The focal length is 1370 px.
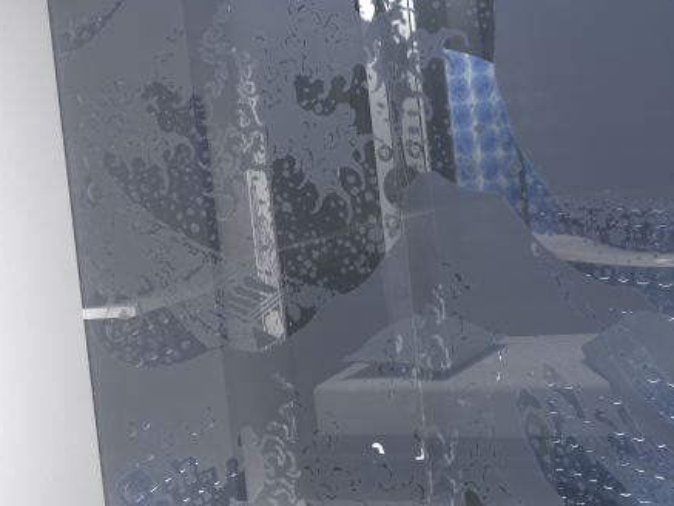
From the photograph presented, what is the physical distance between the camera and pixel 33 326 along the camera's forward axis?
4.17 meters

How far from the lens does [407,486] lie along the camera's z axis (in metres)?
3.78

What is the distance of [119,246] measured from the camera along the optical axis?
158 inches

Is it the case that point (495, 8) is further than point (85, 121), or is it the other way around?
point (85, 121)

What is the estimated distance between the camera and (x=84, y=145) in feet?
13.1

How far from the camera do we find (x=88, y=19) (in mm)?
3949

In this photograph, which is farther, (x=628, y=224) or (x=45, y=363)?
(x=45, y=363)

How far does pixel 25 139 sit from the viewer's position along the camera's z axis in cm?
410

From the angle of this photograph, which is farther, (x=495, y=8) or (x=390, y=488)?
(x=390, y=488)

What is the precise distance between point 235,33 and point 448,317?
979mm

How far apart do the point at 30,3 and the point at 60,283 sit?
852 mm

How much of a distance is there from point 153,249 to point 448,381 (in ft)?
3.09

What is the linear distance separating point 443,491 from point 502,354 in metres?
0.41

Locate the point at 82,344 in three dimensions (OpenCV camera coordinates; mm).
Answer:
(-772, 279, 4114)

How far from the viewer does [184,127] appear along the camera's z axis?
12.7 ft

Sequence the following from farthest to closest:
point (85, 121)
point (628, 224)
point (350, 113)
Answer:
point (85, 121) → point (350, 113) → point (628, 224)

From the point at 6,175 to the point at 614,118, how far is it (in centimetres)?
184

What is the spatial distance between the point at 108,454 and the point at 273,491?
540 mm

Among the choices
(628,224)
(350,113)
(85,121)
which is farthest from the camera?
(85,121)

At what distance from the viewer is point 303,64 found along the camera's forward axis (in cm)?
373

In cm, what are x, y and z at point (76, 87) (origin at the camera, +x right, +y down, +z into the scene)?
(-77, -49, 399)

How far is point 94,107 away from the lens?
3976 mm

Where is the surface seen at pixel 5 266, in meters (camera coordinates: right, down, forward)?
(-1.03, 0.04, 4.18)
